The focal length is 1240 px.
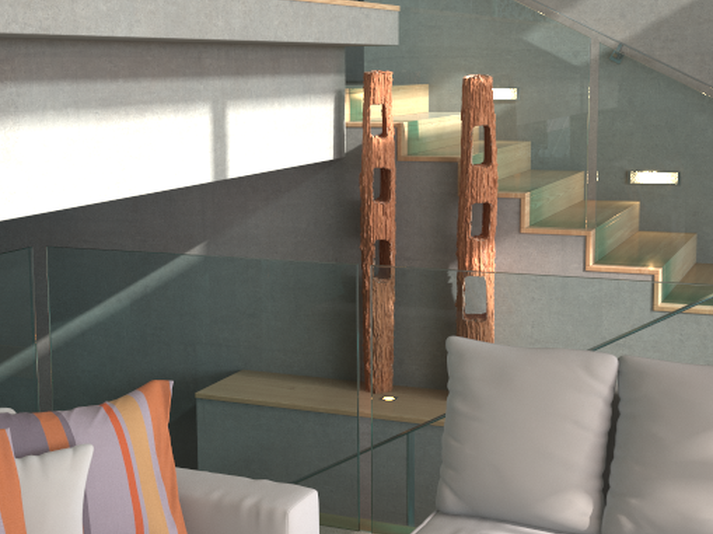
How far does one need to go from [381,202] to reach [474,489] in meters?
2.94

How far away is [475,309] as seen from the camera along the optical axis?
13.9 ft

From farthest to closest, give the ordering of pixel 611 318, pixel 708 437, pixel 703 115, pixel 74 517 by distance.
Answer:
pixel 703 115
pixel 611 318
pixel 708 437
pixel 74 517

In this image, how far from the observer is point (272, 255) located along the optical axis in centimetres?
676

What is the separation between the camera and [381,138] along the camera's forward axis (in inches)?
246

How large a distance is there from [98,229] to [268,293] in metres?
2.91

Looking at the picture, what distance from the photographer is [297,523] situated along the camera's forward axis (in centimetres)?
314

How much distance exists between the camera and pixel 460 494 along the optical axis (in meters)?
3.54

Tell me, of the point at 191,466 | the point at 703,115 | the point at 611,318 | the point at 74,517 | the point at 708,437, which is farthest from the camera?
the point at 703,115

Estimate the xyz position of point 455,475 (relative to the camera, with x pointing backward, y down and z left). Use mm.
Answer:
(-3541, 588, -278)

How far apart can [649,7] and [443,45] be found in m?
1.56

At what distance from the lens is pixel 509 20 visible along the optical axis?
20.3 ft

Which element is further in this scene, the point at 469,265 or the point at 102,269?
the point at 469,265

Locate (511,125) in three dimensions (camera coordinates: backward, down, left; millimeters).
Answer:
(-6257, -707, -770)

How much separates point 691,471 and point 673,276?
2900 millimetres

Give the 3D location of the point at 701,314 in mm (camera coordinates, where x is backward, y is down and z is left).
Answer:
(-3965, 147, -1067)

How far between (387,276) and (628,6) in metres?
3.61

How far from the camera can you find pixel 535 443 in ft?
11.3

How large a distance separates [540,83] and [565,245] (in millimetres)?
808

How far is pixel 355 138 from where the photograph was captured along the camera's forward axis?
255 inches

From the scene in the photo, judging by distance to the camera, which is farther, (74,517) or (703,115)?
(703,115)

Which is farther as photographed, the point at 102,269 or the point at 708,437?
the point at 102,269

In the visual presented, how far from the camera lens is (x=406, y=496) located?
14.5 ft
